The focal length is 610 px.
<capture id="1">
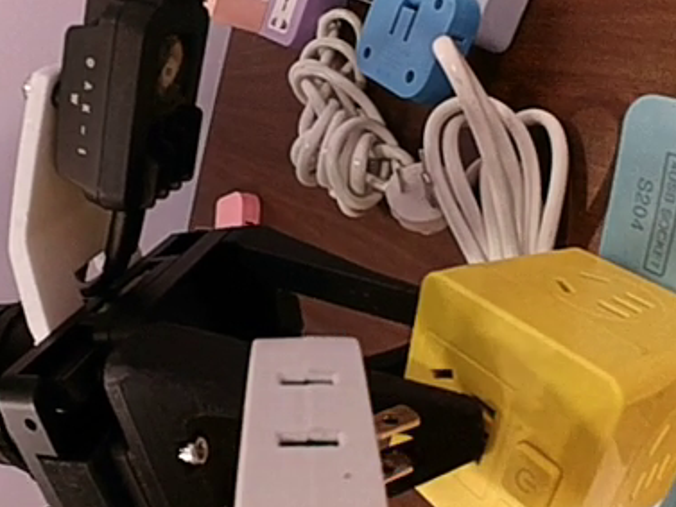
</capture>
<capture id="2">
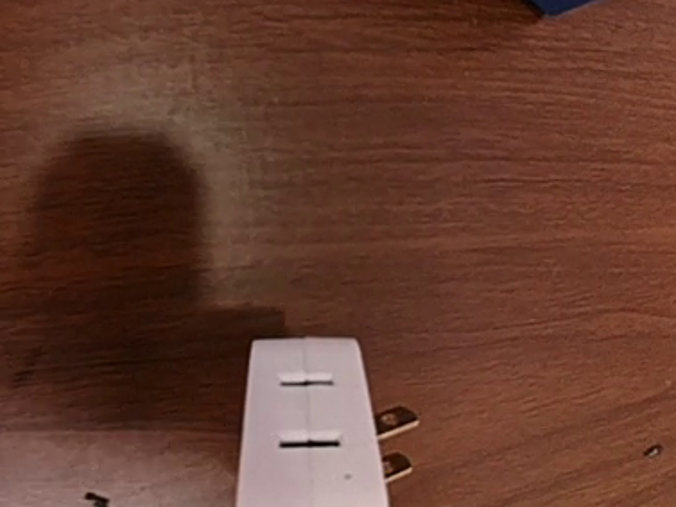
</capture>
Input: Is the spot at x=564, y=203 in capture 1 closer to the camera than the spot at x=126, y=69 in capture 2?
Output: No
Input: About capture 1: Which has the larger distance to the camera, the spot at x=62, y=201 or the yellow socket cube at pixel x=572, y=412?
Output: spot at x=62, y=201
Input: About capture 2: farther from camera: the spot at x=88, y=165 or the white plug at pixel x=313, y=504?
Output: spot at x=88, y=165
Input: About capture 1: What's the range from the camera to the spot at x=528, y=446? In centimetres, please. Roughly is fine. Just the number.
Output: 12
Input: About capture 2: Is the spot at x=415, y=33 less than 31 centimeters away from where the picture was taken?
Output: Yes
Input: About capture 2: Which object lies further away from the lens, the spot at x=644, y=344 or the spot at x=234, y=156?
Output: spot at x=644, y=344
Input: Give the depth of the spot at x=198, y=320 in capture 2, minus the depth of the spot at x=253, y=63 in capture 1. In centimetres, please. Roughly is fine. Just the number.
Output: -38
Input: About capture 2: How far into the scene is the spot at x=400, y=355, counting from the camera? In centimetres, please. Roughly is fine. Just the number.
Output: 15
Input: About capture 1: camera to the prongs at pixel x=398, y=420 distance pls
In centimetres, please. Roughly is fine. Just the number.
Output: 12
